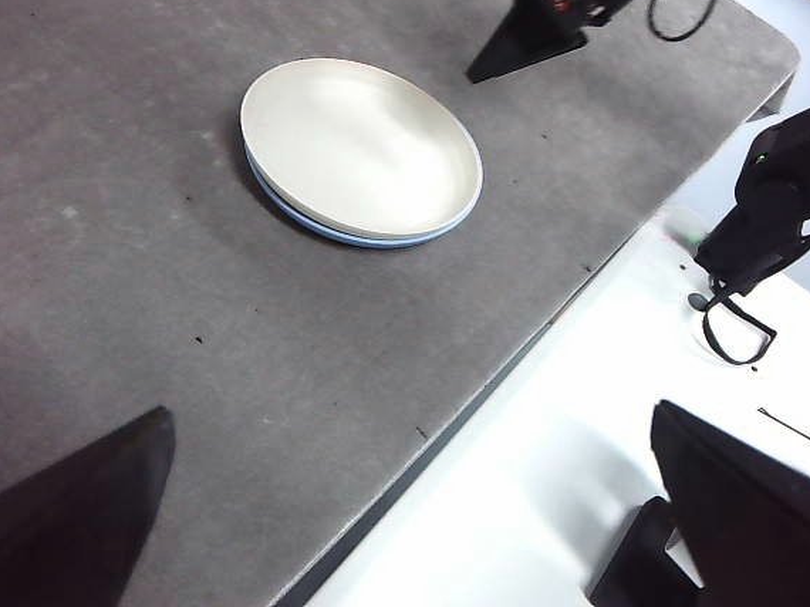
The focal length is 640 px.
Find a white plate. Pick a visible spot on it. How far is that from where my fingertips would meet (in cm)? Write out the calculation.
Where the fingertips would meet: at (420, 421), depth ≈ 12.3 cm
White plate: at (346, 138), depth ≈ 55.7 cm
Forward = object depth - fingertip depth = 55.7 - 12.3 = 43.4 cm
Right of the fingertips ≈ -6.1 cm
Down from the fingertips ≈ -14.0 cm
Straight-line distance = √(forward² + right² + down²) = √(43.4² + (-6.1)² + (-14.0)²) = 46.0 cm
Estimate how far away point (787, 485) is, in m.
0.088
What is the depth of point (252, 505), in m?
0.376
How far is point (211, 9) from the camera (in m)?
0.630
